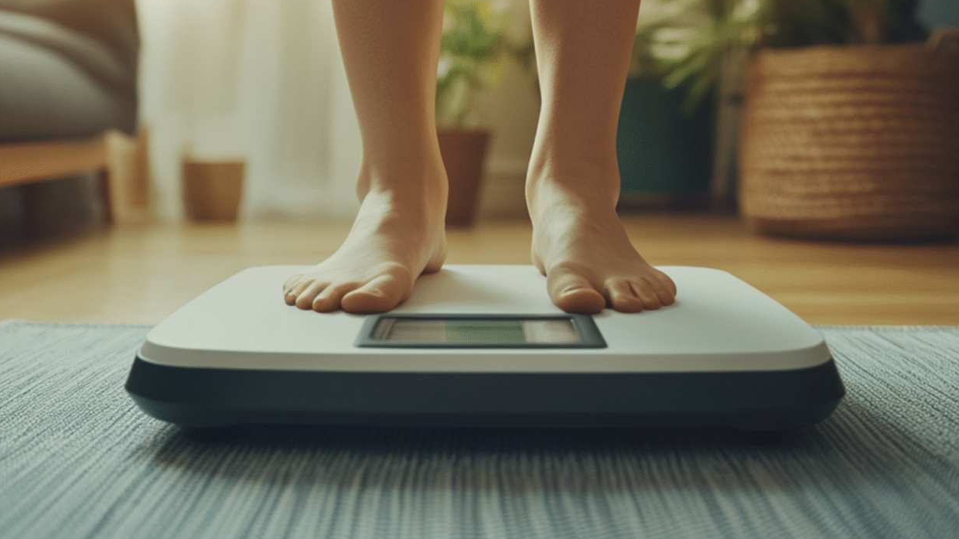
- Can you measure the scale screen glass @ (x=482, y=332) to the bathroom scale @ (x=487, y=359)?
[A] 6 centimeters [B] 11 centimeters [C] 4 centimeters
- C
- Can you measure the dark gray scale base @ (x=481, y=400) to the woven basket planter @ (x=858, y=142)?
[A] 28 centimeters [B] 97 centimeters [C] 42 centimeters [D] 64 centimeters
- B
- Can you measure pixel (x=368, y=11) to pixel (x=370, y=88)?
[A] 5 centimeters [B] 3 centimeters
- A
- Can you measure pixel (x=828, y=168) to pixel (x=750, y=381)?
[A] 91 centimeters [B] 63 centimeters
- A
- Pixel (x=370, y=88) — depth?
[A] 118 centimeters [B] 61 centimeters [C] 31 centimeters
- B
- So how far away from us is the bathroom scale in this picture?
[A] 26 centimeters [B] 42 centimeters [C] 16 centimeters [D] 69 centimeters
- B
